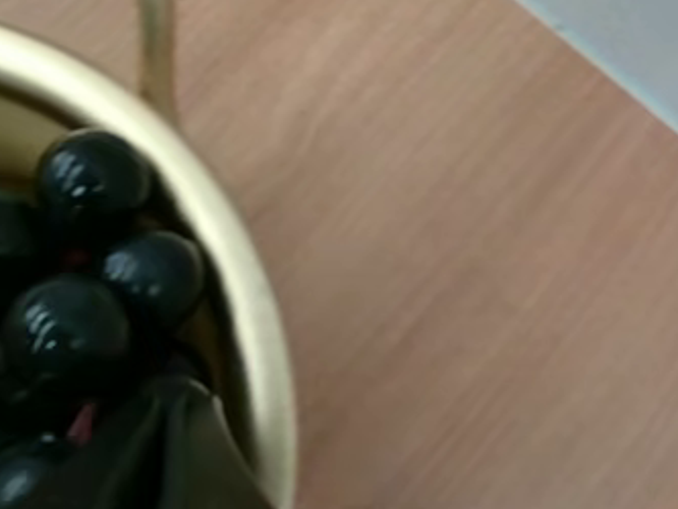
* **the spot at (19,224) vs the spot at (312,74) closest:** the spot at (19,224)
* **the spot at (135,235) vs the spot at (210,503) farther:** the spot at (135,235)
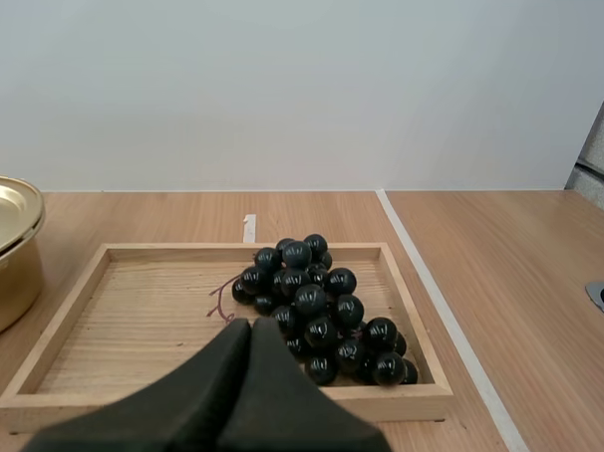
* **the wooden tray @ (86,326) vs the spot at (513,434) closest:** the spot at (513,434)
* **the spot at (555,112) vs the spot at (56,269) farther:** the spot at (555,112)
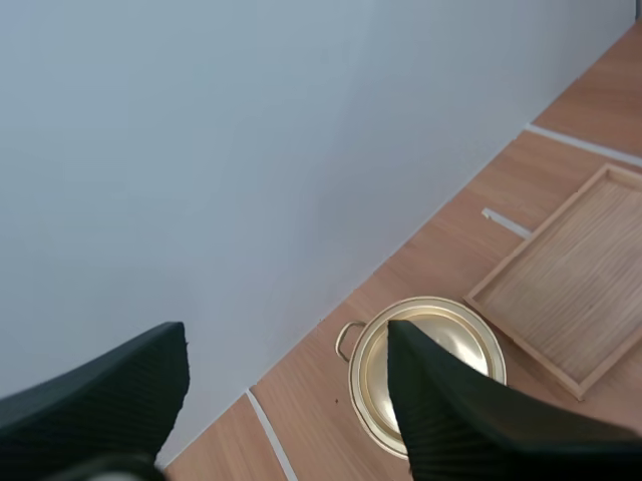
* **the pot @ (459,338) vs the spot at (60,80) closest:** the spot at (60,80)
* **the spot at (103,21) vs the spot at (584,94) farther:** the spot at (584,94)
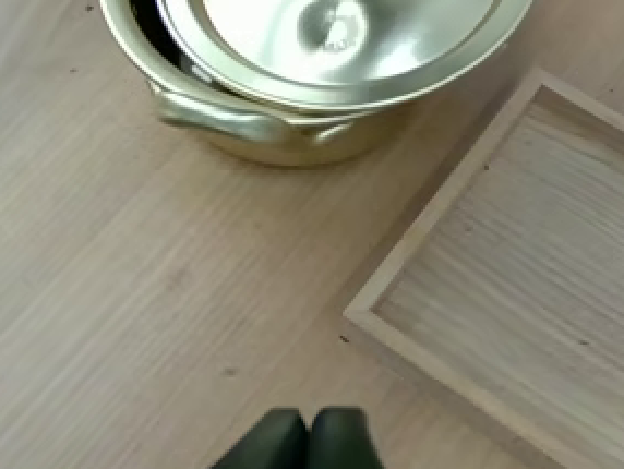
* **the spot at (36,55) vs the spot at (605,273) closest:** the spot at (605,273)
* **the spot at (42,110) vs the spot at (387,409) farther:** the spot at (42,110)
